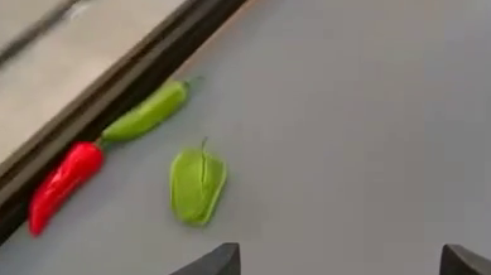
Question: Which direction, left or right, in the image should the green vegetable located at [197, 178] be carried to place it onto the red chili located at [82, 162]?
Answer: left

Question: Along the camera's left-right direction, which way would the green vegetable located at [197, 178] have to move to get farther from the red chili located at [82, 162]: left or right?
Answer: right

